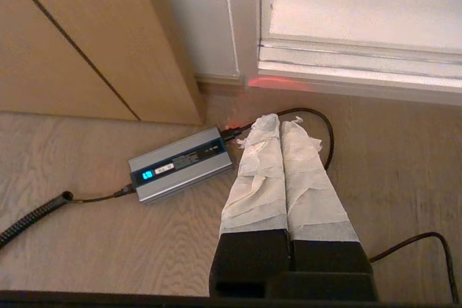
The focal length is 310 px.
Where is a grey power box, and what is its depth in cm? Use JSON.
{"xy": [192, 159], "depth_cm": 70.9}
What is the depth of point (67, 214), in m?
0.730
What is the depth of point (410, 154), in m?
0.751
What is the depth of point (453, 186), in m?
0.720
